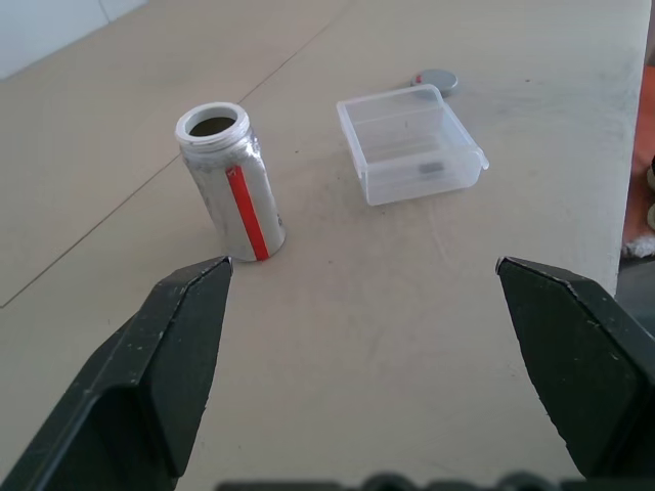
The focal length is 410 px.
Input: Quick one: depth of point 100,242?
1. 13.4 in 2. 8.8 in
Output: 1. 13.4 in
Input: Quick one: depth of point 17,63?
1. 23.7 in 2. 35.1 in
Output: 1. 23.7 in
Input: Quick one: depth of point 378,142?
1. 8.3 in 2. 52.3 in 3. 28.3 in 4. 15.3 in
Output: 4. 15.3 in
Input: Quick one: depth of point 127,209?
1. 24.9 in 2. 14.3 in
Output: 2. 14.3 in
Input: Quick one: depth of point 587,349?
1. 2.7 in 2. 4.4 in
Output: 1. 2.7 in
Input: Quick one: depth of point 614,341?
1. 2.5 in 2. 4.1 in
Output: 1. 2.5 in
